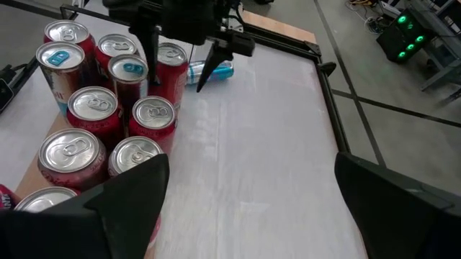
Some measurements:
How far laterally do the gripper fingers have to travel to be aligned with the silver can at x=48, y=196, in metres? left 0.179 m
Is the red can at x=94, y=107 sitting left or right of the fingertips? left
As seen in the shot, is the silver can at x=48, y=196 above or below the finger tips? below
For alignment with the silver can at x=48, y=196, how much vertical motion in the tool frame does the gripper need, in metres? down 0.080 m
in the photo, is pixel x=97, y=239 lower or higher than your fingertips lower
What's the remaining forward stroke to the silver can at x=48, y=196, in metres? 0.086 m
